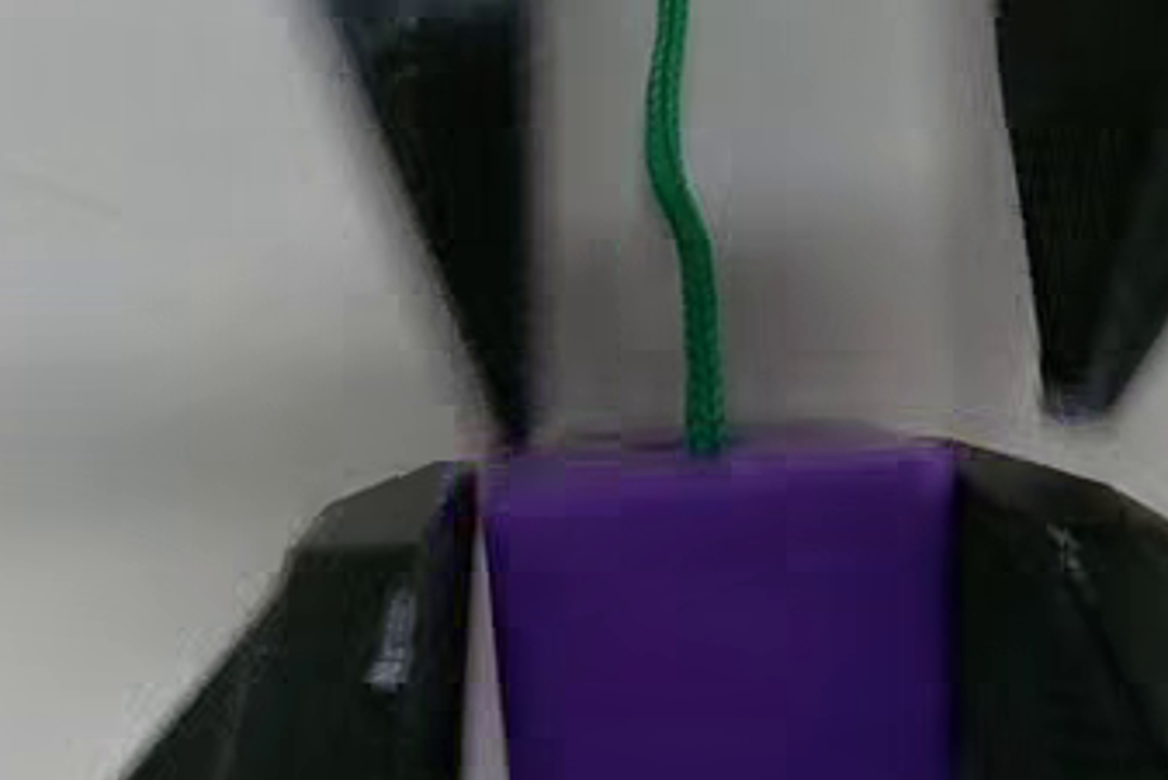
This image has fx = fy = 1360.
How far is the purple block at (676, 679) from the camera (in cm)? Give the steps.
Actual span ≈ 2.9 cm
Endpoints: (499, 693), (956, 659)
Apparent span = sqrt((956 - 499)^2 + (693 - 659)^2) = 458 px
Depth = focal length * actual span / apparent span = 1360 * 2.9 / 458 = 8.6 cm
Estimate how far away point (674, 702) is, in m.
0.086
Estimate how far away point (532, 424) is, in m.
0.087
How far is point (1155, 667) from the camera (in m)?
0.066
